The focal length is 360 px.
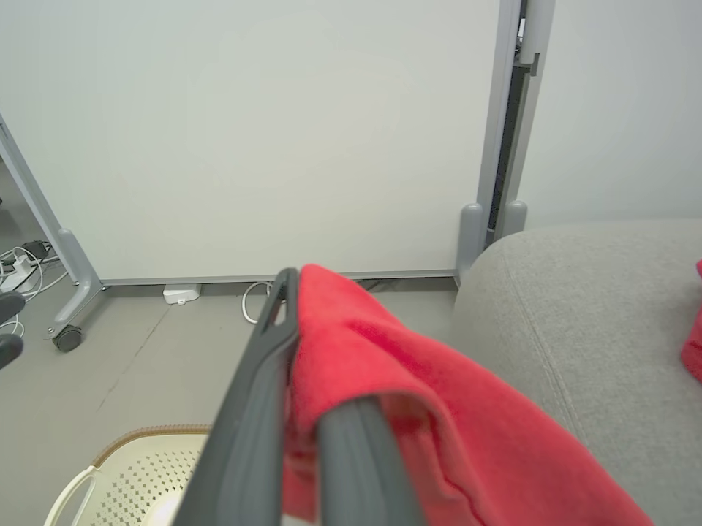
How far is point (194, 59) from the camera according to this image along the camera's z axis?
1.897ft

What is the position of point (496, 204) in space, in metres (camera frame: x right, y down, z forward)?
(0.289, -0.117, 0.757)

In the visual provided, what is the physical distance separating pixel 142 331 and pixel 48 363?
0.749 ft

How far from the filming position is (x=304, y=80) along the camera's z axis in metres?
0.60

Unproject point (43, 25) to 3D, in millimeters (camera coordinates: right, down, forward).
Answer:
(-541, -423, 538)

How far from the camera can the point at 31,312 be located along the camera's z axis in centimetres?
90.4

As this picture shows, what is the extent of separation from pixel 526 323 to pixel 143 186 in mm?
749

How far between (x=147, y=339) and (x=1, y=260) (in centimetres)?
80.5

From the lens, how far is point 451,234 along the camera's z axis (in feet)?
2.55

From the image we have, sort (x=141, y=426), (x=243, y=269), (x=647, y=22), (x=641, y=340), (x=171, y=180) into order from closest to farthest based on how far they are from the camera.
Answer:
1. (x=641, y=340)
2. (x=647, y=22)
3. (x=141, y=426)
4. (x=171, y=180)
5. (x=243, y=269)

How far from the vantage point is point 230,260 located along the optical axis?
2.728 ft

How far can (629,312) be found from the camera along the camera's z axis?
0.32 meters

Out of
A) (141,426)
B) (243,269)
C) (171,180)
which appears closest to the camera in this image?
(141,426)

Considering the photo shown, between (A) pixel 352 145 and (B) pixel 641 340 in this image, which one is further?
(A) pixel 352 145

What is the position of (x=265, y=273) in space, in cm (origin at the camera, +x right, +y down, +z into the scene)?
(-21.0, 2.6, 84.9)

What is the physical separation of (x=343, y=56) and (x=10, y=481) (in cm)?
94.1

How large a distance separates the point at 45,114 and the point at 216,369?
2.068 feet

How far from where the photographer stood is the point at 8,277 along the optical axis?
40.21 inches

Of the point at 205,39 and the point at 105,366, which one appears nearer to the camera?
the point at 205,39

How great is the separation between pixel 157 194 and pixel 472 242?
686 mm

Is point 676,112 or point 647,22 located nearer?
point 647,22

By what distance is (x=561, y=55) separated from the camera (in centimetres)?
58.0

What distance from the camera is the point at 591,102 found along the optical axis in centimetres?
62.0
